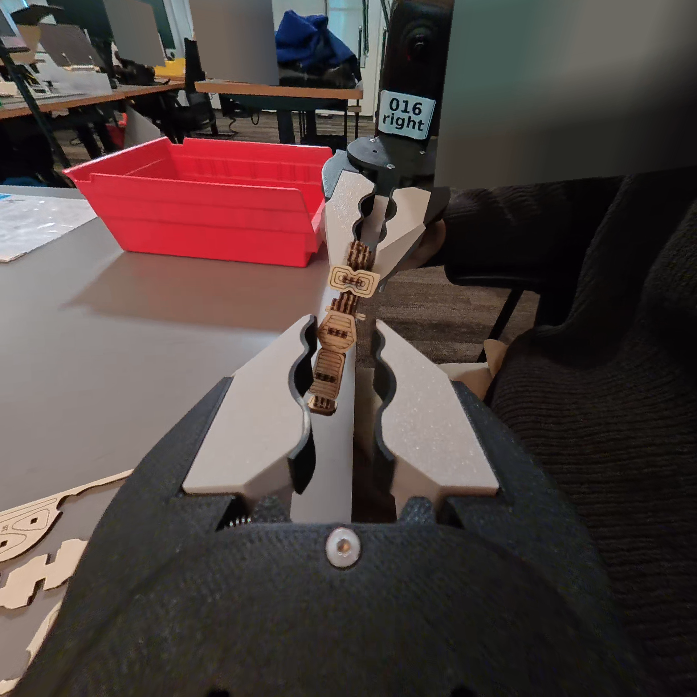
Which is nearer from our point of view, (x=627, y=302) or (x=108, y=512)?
(x=108, y=512)

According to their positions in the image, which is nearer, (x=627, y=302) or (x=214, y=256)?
(x=627, y=302)

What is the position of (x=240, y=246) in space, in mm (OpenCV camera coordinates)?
(-142, -134, 385)

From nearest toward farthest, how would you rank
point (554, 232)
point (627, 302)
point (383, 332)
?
1. point (383, 332)
2. point (627, 302)
3. point (554, 232)

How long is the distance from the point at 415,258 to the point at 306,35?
148.7 centimetres

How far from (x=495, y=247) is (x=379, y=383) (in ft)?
1.010

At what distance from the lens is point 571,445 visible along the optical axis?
20.1 cm

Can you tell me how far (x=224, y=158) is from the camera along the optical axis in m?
0.491

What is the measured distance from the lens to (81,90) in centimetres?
213.1

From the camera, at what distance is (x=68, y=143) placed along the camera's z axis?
3.428 meters

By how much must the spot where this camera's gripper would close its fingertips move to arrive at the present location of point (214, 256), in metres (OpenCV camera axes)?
(-0.185, -0.113, 0.252)

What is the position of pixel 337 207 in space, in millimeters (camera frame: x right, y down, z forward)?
(-7, -88, 183)

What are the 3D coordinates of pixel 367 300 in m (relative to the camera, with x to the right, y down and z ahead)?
(0.106, -0.265, 1.597)

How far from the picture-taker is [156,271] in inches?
15.11

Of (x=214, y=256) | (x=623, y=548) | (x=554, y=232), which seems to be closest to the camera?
(x=623, y=548)

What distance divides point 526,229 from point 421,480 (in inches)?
14.01

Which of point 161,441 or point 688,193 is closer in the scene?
point 161,441

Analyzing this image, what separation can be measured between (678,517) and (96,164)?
2.045ft

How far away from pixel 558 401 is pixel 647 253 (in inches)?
4.96

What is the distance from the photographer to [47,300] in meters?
0.334

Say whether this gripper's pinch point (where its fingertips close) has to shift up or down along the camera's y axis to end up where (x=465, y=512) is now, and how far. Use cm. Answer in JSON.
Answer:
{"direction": "down", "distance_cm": 4.8}

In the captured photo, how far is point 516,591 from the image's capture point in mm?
45

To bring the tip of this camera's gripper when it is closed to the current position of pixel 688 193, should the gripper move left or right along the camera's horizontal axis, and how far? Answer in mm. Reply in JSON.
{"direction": "right", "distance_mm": 226}

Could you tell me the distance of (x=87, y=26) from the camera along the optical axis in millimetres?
4042

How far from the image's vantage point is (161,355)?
11.04 inches

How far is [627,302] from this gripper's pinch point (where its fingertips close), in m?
0.231

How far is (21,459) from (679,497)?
405 mm
